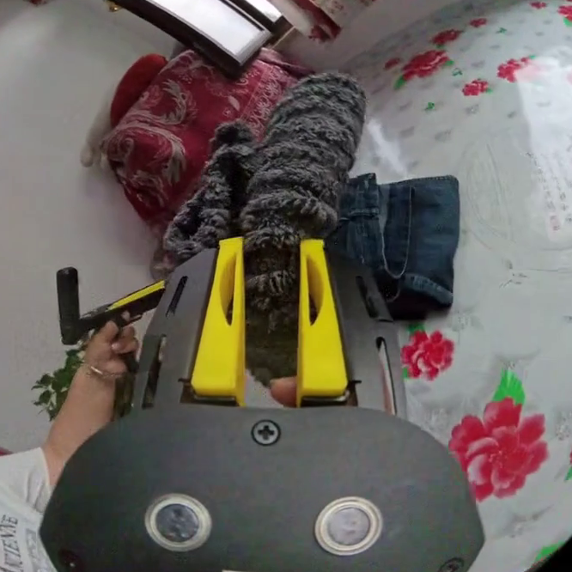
Q: What depth does the camera see the surface at x=177, y=143 at?
a) 81.4 cm
b) 115.0 cm
c) 57.6 cm
d) 162.5 cm
A: a
Q: Say the depth of the surface at x=462, y=132.
a) 45.4 cm
b) 91.5 cm
c) 184.4 cm
A: a
Q: Now determine: the surface at x=465, y=273 or the surface at x=167, y=76, which is farther from the camera?
a) the surface at x=465, y=273
b) the surface at x=167, y=76
A: b
